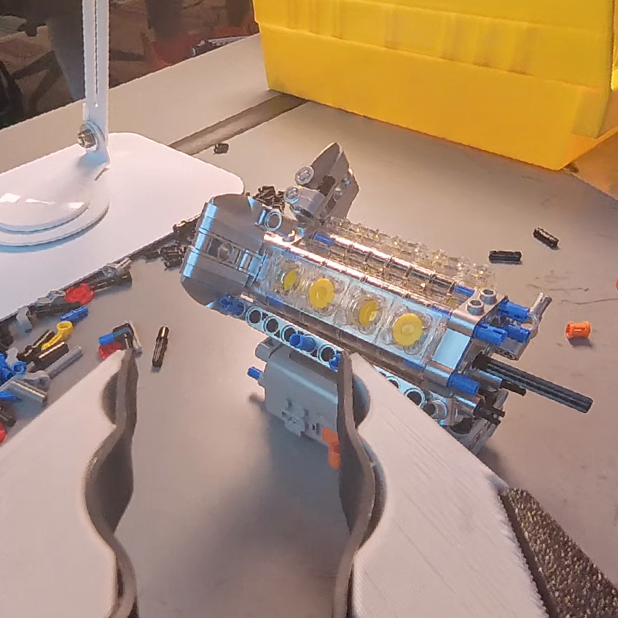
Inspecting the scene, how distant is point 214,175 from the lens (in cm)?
41.6

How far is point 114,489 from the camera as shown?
9.5 centimetres

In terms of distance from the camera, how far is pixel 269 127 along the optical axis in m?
0.49

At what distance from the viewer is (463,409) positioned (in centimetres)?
18.9

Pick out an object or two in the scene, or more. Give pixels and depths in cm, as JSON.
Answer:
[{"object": "grey-and-blue brick engine model", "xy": [363, 321], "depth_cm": 19.1}]

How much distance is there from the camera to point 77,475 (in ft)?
0.29

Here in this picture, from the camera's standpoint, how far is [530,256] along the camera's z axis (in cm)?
33.6

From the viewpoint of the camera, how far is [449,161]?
0.43 meters

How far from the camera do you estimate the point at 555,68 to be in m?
0.37
